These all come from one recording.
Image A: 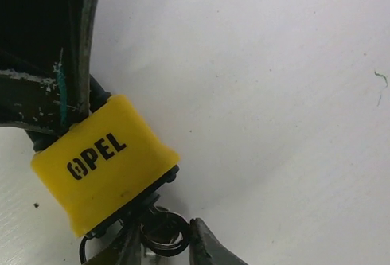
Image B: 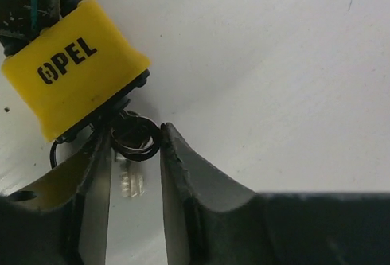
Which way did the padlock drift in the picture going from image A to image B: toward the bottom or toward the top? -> Toward the top
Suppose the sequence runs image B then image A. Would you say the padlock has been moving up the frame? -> No
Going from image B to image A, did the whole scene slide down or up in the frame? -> Down
